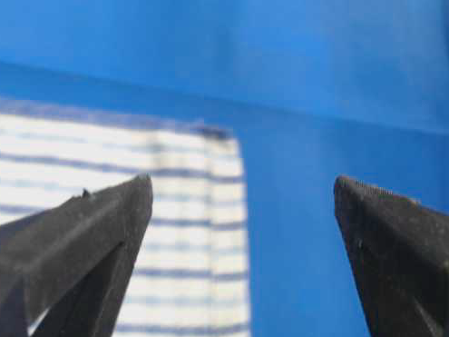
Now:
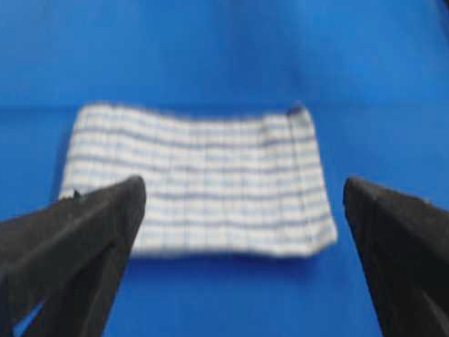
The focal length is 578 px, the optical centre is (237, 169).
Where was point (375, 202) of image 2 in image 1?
on the gripper
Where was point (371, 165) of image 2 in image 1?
[301, 233]
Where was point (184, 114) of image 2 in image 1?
[49, 92]
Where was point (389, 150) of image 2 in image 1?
[331, 209]
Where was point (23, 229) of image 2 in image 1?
on the gripper
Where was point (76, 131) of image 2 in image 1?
out of view
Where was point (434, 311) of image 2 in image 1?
on the gripper
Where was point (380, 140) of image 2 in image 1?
[323, 189]
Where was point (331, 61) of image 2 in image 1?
[288, 32]
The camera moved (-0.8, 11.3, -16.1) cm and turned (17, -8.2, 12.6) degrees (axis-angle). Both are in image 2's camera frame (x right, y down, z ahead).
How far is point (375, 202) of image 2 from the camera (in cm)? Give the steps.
Match in image 1: it moves with the camera, so can't triangulate
Depth ≈ 13.5 cm
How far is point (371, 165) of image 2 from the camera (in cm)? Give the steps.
Match in image 1: (301, 233)
Lens distortion: small
With the camera's turn undone = (301, 233) rotated by (-17, 8.2, -12.6) degrees = (429, 394)
Parallax in y = 394 - 165 = 229 px
Pixels from centre = 394 - 169 = 225 px
Depth = (focal length · move down - pixels from centre · move ahead) / parallax = (578 · 11.3 - 225 · (-16.1)) / 229 = (6531.4 - (-3622.5)) / 229 = 10153.9 / 229 = 44.3 cm
